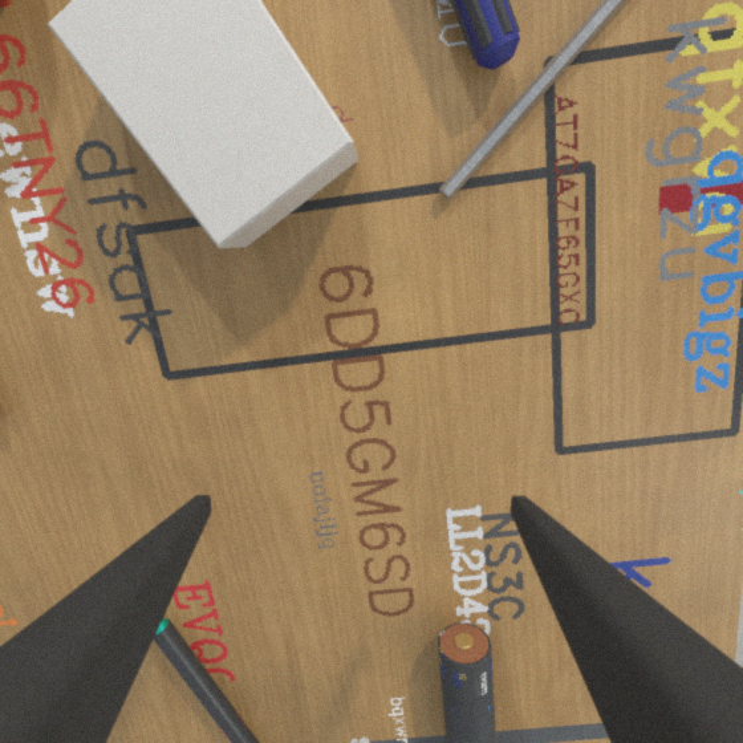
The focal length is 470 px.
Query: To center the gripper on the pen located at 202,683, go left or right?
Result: left
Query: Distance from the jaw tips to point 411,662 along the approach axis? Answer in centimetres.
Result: 5.4cm
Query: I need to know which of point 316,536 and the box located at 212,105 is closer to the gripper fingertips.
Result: point 316,536
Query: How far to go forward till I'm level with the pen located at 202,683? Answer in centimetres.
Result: 5.0cm
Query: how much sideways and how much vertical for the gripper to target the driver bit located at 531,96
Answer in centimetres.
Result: right: 5.1cm, then up: 10.6cm
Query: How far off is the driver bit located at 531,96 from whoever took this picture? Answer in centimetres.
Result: 14.1cm
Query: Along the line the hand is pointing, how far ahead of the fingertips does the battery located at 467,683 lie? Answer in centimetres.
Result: 3.2cm
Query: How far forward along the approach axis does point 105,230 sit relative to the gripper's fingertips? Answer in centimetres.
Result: 5.9cm
